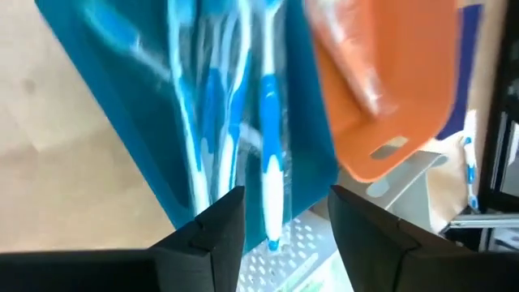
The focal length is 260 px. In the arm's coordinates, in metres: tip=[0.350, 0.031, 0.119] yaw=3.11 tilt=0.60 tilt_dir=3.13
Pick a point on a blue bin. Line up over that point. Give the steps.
Blue bin: at (134, 98)
Going straight down, the gripper lands at: (204, 142)
Error right in the image ≈ -0.034 m
Error up in the image ≈ 0.029 m
Image right, in the arm's axes = (cos(yaw), sin(yaw)) = (cos(3.11), sin(3.11)) = (-1.000, 0.032)
Image up, in the arm's axes = (-sin(yaw), cos(yaw)) = (-0.032, -1.000)
Move = error right * image right + error up * image up = -0.034 * (-1.000, 0.032) + 0.029 * (-0.032, -1.000) = (0.033, -0.030) m
Goal = tip + move = (0.350, 0.031) + (0.033, -0.030) = (0.383, 0.001) m
Distance to move = sqrt(0.033^2 + (-0.030)^2) = 0.045 m
Lined up before the move (within 0.02 m)? 0.045 >= 0.02, so no
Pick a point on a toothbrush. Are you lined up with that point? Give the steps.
Toothbrush: at (235, 102)
Going straight down, the gripper lands at: (204, 142)
Error right in the image ≈ 0.016 m
Error up in the image ≈ 0.028 m
Image right, in the arm's axes = (cos(yaw), sin(yaw)) = (cos(3.11), sin(3.11)) = (-1.000, 0.032)
Image up, in the arm's axes = (-sin(yaw), cos(yaw)) = (-0.032, -1.000)
Move = error right * image right + error up * image up = 0.016 * (-1.000, 0.032) + 0.028 * (-0.032, -1.000) = (-0.017, -0.027) m
Goal = tip + move = (0.350, 0.031) + (-0.017, -0.027) = (0.333, 0.004) m
Distance to move = sqrt((-0.017)^2 + (-0.027)^2) = 0.032 m
Lined up (within 0.02 m)? 0.032 >= 0.02, so no
